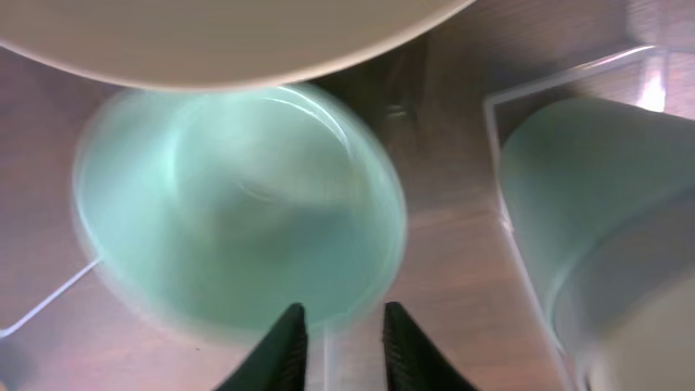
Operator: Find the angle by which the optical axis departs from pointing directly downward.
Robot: 31 degrees
